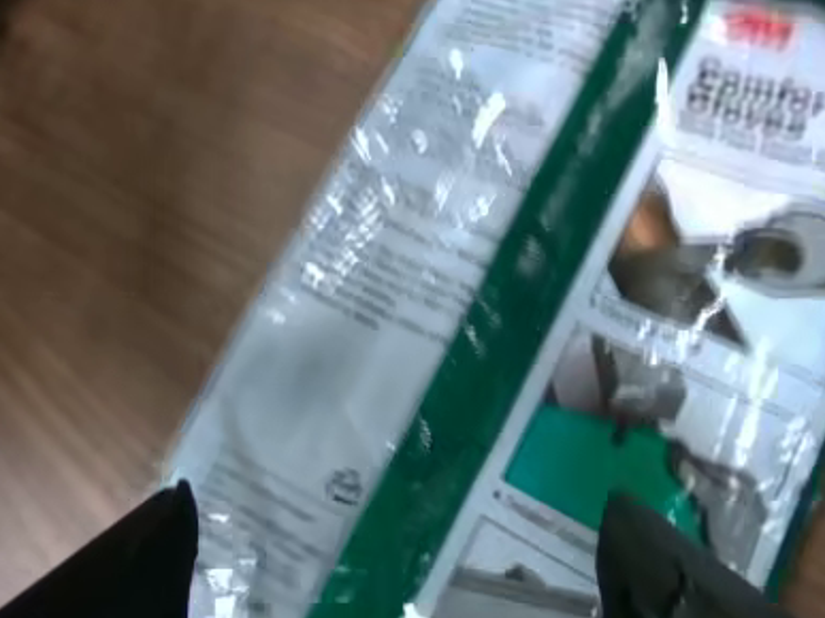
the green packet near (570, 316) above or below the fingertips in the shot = Above
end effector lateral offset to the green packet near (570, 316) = Right 3.9 centimetres
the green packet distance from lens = 15.8 centimetres
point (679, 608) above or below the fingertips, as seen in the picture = Below
